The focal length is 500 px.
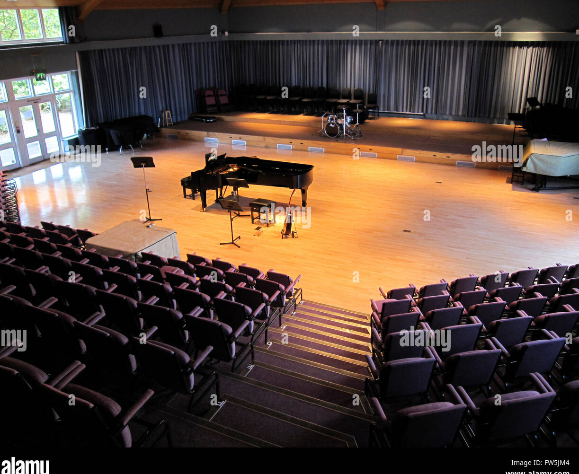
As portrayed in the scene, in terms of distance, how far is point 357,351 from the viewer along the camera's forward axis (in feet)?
18.6

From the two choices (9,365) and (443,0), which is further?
(443,0)

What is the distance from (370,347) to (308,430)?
80.0 inches

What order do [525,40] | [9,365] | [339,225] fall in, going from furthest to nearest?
[525,40] > [339,225] > [9,365]

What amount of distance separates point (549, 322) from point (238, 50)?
62.5ft

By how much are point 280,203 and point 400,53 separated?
10201 millimetres

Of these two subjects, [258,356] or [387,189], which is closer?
[258,356]

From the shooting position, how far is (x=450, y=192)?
12.1 metres

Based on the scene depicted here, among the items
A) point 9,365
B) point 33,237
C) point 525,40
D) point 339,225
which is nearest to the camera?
point 9,365

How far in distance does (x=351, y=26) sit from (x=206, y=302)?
16.3 metres

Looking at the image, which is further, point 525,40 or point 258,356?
point 525,40

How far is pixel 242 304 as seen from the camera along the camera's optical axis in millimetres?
5162

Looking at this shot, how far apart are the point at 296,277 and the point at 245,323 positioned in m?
2.33

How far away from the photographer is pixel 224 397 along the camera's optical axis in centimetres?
437

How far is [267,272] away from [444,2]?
14331 mm

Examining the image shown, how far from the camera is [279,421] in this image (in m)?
4.07

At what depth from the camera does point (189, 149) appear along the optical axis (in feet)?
54.1

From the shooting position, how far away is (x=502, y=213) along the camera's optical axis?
35.2 ft

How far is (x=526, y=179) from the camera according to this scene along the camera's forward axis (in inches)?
503

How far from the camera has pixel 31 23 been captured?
1428 cm

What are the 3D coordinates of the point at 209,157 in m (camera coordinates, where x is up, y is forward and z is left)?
(1.91, 11.92, 1.91)

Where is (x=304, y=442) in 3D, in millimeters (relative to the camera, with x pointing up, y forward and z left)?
(-1590, 3843, -113)

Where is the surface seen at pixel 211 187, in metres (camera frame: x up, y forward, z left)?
(1.09, 10.90, 1.71)
